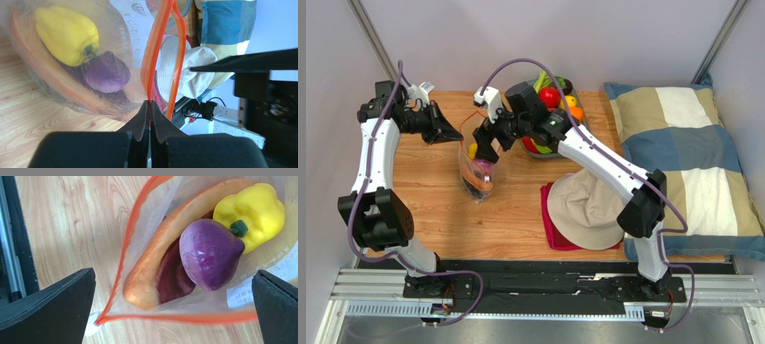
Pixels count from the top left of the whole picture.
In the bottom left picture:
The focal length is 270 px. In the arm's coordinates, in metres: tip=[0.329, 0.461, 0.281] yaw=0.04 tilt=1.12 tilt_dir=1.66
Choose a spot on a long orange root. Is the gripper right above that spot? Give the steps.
Long orange root: pixel (156, 263)
Spot straight below the gripper: (187, 292)
Offset right in the image: about -0.033 m
Offset up in the image: about 0.030 m
Image right, in the arm's axes = (cos(yaw), sin(yaw)) = (cos(0.04), sin(0.04)) = (0.999, 0.040)
Image up, in the arm's axes = (-sin(yaw), cos(yaw)) = (-0.040, 0.999)
Move = offset right * image right + offset up * image up = -0.033 * (0.999, 0.040) + 0.030 * (-0.040, 0.999) = (-0.034, 0.029) m
Goal = tip + move = (0.329, 0.461) + (-0.034, 0.029) = (0.295, 0.490) m
Distance to move = sqrt((-0.034)^2 + 0.029^2) = 0.045 m
Lined up (within 0.02 m)? 0.045 >= 0.02, so no
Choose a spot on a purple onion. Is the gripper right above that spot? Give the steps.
Purple onion: pixel (210, 254)
Spot straight below the gripper: (187, 292)
Offset right in the image: about 0.025 m
Offset up in the image: about 0.033 m
Image right, in the arm's axes = (cos(yaw), sin(yaw)) = (cos(0.04), sin(0.04)) = (0.999, 0.040)
Image up, in the arm's axes = (-sin(yaw), cos(yaw)) = (-0.040, 0.999)
Move = offset right * image right + offset up * image up = 0.025 * (0.999, 0.040) + 0.033 * (-0.040, 0.999) = (0.024, 0.034) m
Goal = tip + move = (0.329, 0.461) + (0.024, 0.034) = (0.353, 0.495) m
Distance to move = sqrt(0.024^2 + 0.034^2) = 0.042 m
Lined up (within 0.02 m)? 0.042 >= 0.02, so no
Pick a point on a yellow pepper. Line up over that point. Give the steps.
Yellow pepper: pixel (254, 213)
Spot straight below the gripper: (187, 292)
Offset right in the image: about 0.075 m
Offset up in the image: about 0.082 m
Image right, in the arm's axes = (cos(yaw), sin(yaw)) = (cos(0.04), sin(0.04)) = (0.999, 0.040)
Image up, in the arm's axes = (-sin(yaw), cos(yaw)) = (-0.040, 0.999)
Move = offset right * image right + offset up * image up = 0.075 * (0.999, 0.040) + 0.082 * (-0.040, 0.999) = (0.072, 0.085) m
Goal = tip + move = (0.329, 0.461) + (0.072, 0.085) = (0.401, 0.546) m
Distance to move = sqrt(0.072^2 + 0.085^2) = 0.111 m
Already lined up (within 0.02 m)? 0.111 >= 0.02, so no
